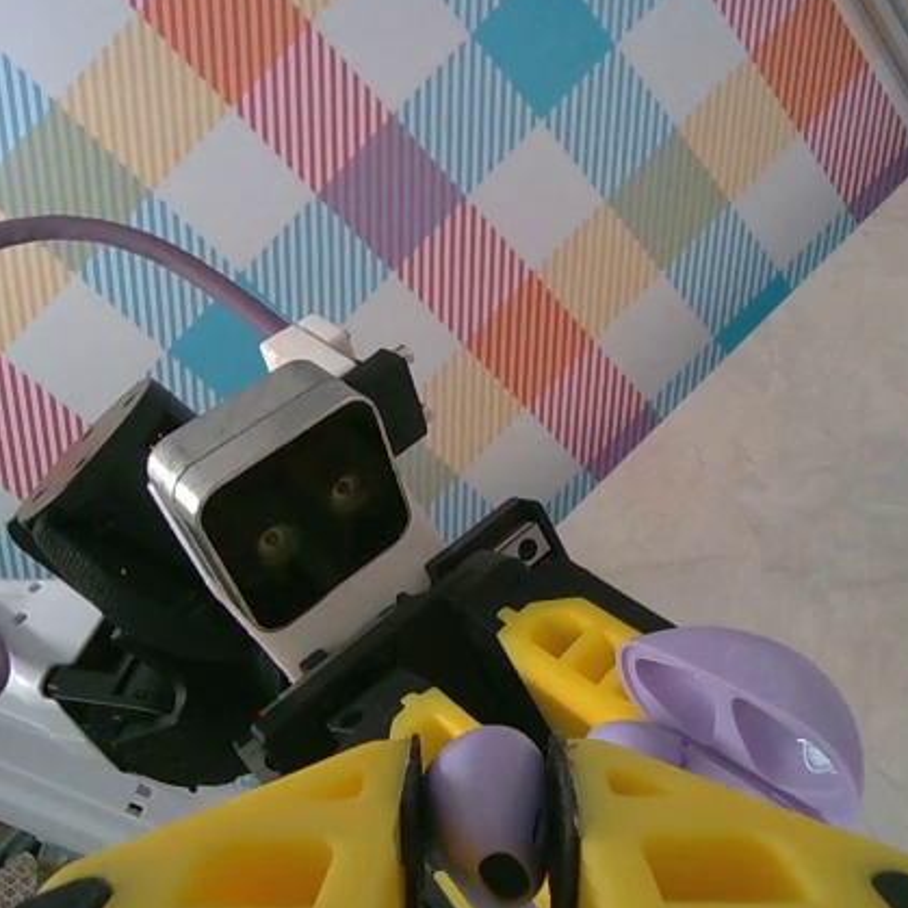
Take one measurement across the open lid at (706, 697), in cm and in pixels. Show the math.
Real span ≈ 4.2 cm
Edge pixels: (617, 665), (862, 754)
Span in the image = √((862 − 617)² + (754 − 665)²) = 261 px
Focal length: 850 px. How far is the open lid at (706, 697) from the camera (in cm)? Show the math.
Depth = focal length × real span ÷ span in the image = 850 × 4.2 ÷ 261 = 13.7 cm
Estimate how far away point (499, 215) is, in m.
0.718
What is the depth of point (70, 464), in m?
0.241
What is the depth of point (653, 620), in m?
0.174
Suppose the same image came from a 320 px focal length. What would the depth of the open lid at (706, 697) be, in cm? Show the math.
Depth = focal length × real span ÷ span in the image = 320 × 4.2 ÷ 261 = 5.1 cm
